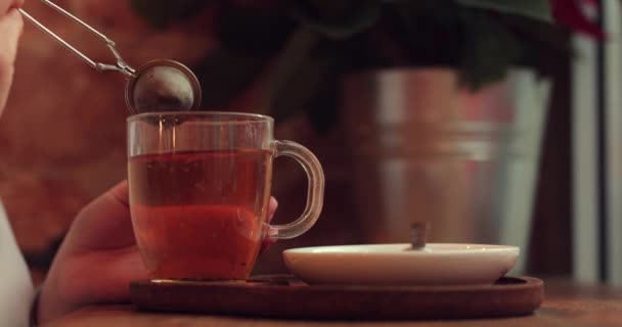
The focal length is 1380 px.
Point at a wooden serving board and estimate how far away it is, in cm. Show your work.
Location: (339, 297)
Edges: (130, 294), (541, 300)
Size in pixels = sqrt((541 - 130)^2 + (300 - 294)^2) = 411 px
True size ≈ 22.6 cm
Distance from the camera = focal length * true size / size in pixels = 1380 * 22.6 / 411 = 75.9 cm
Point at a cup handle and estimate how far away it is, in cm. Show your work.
Location: (311, 190)
Edges: (299, 235), (303, 146)
Size in pixels = sqrt((303 - 299)^2 + (235 - 146)^2) = 89 px
True size ≈ 5.8 cm
Distance from the camera = focal length * true size / size in pixels = 1380 * 5.8 / 89 = 89.9 cm
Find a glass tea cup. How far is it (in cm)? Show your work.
Location: (209, 191)
Edges: (131, 201), (323, 177)
Size in pixels = sqrt((323 - 131)^2 + (201 - 177)^2) = 193 px
True size ≈ 12.0 cm
Distance from the camera = focal length * true size / size in pixels = 1380 * 12.0 / 193 = 85.8 cm
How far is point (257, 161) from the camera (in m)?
0.875
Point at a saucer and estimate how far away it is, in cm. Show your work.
Location: (402, 264)
Edges: (285, 264), (515, 262)
Size in pixels = sqrt((515 - 285)^2 + (264 - 262)^2) = 230 px
True size ≈ 12.9 cm
Distance from the camera = focal length * true size / size in pixels = 1380 * 12.9 / 230 = 77.4 cm
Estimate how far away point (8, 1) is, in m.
0.950
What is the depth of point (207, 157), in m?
0.852
